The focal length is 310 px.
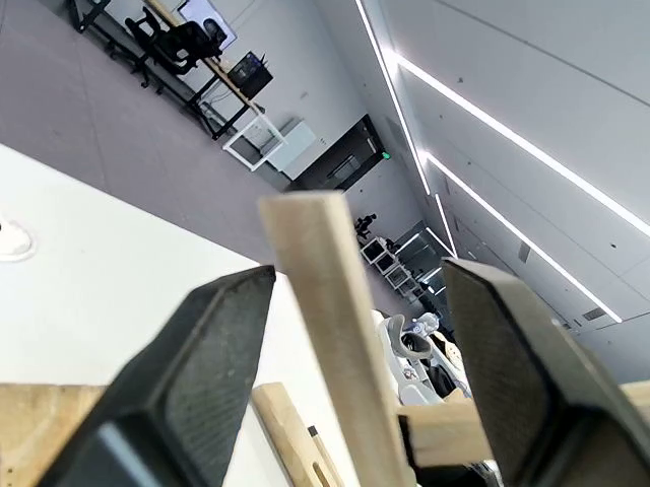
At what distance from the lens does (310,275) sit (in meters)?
0.098

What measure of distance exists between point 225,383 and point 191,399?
1.3 cm

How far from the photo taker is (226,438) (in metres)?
0.070

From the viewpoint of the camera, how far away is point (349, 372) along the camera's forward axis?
111mm

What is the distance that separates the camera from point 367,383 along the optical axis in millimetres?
113

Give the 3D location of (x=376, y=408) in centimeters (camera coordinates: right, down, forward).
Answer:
(1.6, 5.7, 11.7)

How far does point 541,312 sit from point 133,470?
79 millimetres

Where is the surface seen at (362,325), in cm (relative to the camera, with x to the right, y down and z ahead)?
(1.0, 2.2, 10.4)

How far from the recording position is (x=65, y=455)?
44 millimetres

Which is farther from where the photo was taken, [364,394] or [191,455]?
[364,394]

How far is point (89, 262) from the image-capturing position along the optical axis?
0.316 m

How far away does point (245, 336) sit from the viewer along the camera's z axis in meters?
0.079

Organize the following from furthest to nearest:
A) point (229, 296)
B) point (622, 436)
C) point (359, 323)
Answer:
point (359, 323), point (229, 296), point (622, 436)

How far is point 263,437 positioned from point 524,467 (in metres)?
0.343

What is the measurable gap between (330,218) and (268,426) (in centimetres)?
33.6

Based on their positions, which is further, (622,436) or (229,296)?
(229,296)

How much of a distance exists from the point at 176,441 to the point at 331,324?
5.8cm

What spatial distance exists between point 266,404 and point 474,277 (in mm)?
345

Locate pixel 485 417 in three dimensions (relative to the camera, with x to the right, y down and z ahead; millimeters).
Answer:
(37, 38, 74)

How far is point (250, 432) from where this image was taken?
0.333 meters

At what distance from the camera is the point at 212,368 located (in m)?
0.063

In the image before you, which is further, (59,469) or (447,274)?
(447,274)

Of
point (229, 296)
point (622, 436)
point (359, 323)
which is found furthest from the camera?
point (359, 323)
